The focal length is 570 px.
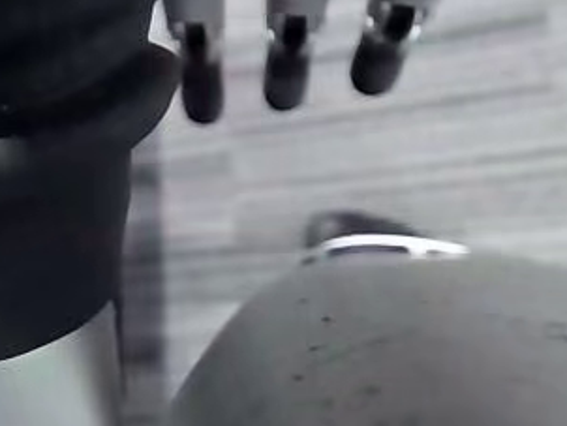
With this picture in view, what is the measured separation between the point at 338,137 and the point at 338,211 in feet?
0.257

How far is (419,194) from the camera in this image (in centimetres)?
58.7

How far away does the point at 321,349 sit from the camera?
0.122 m

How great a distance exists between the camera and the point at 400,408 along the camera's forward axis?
97 millimetres

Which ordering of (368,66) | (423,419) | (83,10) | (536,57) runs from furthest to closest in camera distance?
(536,57)
(368,66)
(423,419)
(83,10)

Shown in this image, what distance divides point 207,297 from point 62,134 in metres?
0.582

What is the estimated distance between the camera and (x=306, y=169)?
0.610 meters

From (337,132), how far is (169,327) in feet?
0.930

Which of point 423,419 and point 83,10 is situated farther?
point 423,419

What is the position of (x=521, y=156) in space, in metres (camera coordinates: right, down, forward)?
(0.233, -0.056, 0.573)

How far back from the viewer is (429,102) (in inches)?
23.22

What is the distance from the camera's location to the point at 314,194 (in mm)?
607

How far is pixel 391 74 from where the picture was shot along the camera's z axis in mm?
168

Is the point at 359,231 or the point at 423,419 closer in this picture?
the point at 423,419

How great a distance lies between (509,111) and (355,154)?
0.156 metres

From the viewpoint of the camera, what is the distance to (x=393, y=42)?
151mm

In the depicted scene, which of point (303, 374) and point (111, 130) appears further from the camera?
point (303, 374)

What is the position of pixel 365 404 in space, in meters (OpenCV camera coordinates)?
(0.014, 0.032, 0.099)

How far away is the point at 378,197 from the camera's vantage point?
1.950 ft

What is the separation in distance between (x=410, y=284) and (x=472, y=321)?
0.066 feet

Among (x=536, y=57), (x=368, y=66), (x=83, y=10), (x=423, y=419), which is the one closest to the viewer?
(x=83, y=10)

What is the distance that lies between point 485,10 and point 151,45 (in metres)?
0.594

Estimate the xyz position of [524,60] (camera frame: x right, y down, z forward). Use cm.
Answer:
(24.0, -15.2, 57.6)
